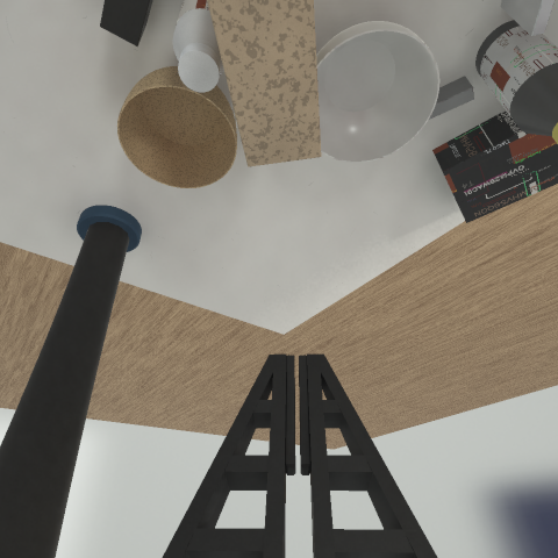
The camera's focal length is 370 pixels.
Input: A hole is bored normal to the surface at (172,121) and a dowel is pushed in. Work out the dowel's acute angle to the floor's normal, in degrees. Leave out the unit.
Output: 0
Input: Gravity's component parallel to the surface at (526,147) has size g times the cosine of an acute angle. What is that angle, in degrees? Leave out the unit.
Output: 90
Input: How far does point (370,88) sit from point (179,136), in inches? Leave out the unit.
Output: 9.2
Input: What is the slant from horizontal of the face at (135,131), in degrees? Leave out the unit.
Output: 78
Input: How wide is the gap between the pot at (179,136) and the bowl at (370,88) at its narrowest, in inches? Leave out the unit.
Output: 2.8
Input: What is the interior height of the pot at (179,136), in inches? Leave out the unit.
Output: 2.6
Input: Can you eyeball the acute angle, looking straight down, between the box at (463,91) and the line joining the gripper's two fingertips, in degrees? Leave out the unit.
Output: 26
